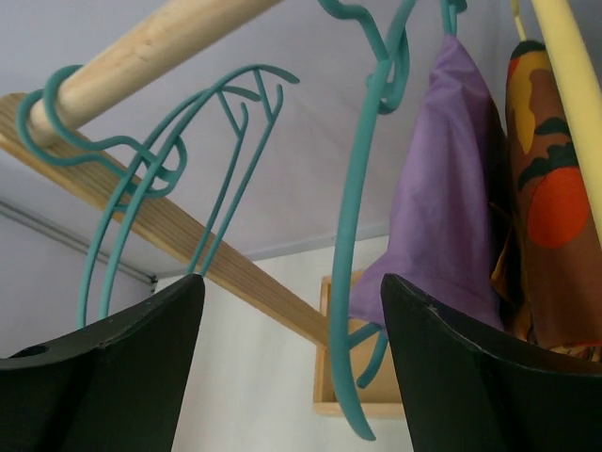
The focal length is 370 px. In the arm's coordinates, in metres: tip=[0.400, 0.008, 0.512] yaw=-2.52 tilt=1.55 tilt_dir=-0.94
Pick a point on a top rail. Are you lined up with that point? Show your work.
Top rail: pixel (142, 52)
Going straight down, the gripper lands at: (484, 443)
Gap right in the image ≈ -0.058 m
Gap up in the image ≈ 0.129 m
Image right, in the arm's axes = (cos(yaw), sin(yaw)) = (cos(-2.52), sin(-2.52)) = (-0.813, -0.582)
Image up, in the arm's axes = (-sin(yaw), cos(yaw)) = (0.582, -0.813)
Move = gap right · image right + gap up · image up = -0.058 · (-0.813, -0.582) + 0.129 · (0.582, -0.813) = (0.122, -0.071) m
Goal = tip + move = (0.400, 0.008) + (0.122, -0.071) = (0.522, -0.063) m
Distance to move = √(0.122² + (-0.071)²) = 0.141 m
Lined up (within 0.02 m)? 0.141 ≥ 0.02, so no
